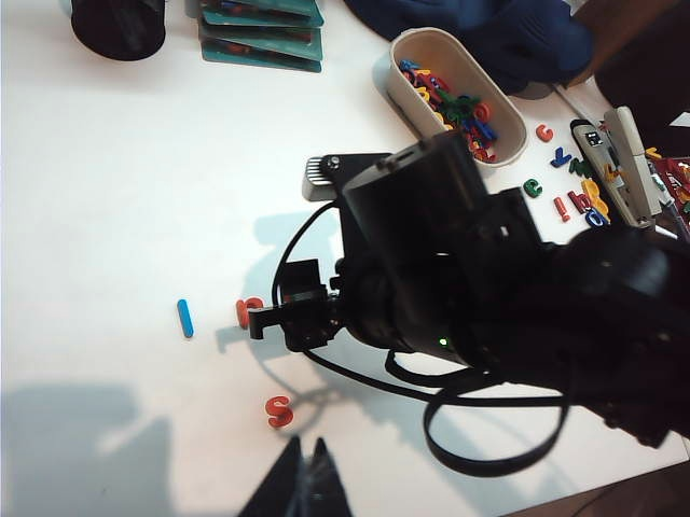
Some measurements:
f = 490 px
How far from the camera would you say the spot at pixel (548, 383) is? Its depth is about 18 cm.
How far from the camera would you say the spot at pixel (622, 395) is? Its depth is about 16 cm.
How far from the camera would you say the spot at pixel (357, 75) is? Its depth is about 58 cm.
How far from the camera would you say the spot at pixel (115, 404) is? Its depth is about 36 cm.
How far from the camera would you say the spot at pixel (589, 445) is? Its depth is about 49 cm.
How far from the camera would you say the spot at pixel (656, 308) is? Its depth is about 16 cm.
